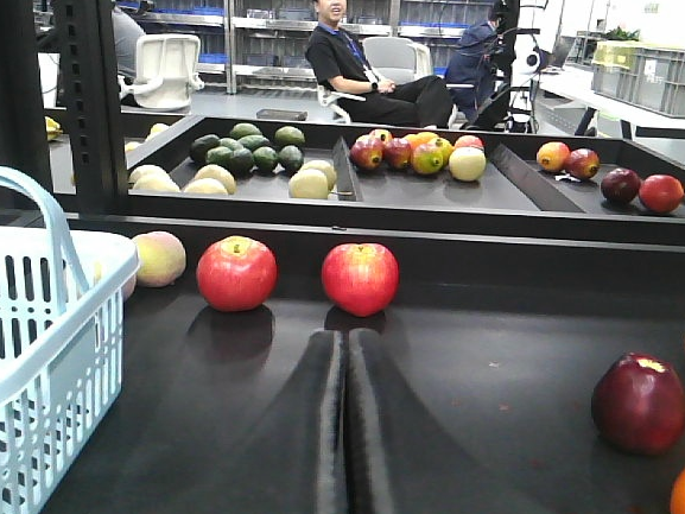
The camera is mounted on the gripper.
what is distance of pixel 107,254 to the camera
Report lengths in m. Looks like 0.546 m.
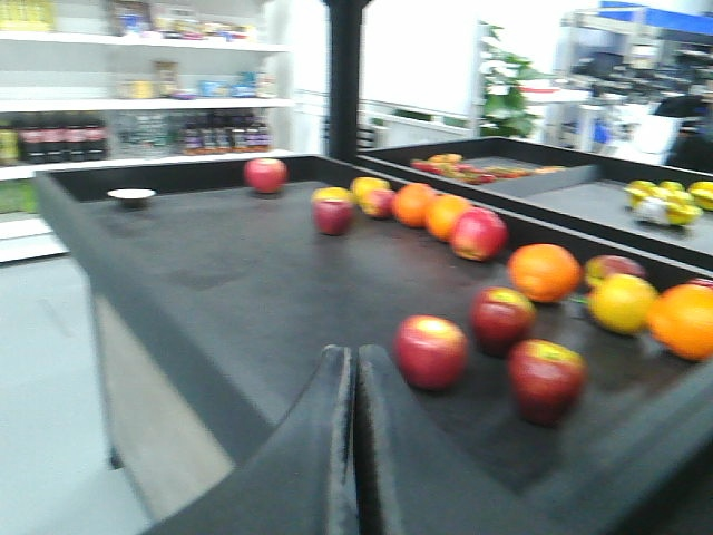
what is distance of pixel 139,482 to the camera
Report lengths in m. Looks like 1.237 m.
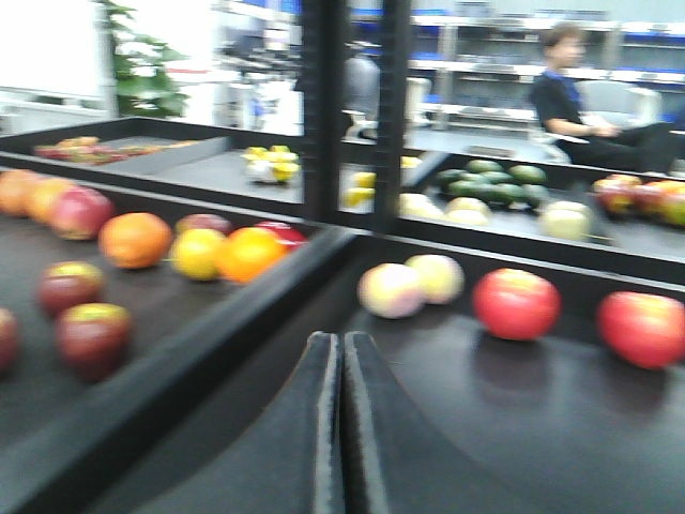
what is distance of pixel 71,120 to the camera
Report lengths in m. Looks like 2.021 m.
